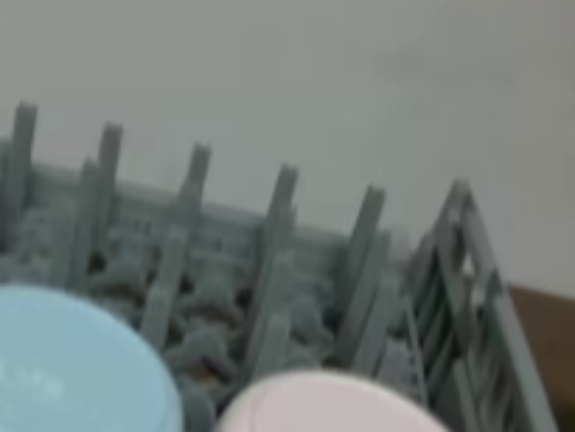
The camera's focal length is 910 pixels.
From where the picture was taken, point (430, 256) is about 0.58m away.
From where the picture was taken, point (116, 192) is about 0.60m away.
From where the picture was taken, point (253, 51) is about 0.62m away.
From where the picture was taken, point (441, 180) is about 0.65m away.
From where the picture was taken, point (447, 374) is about 0.48m away.
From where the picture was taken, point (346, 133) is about 0.64m away.
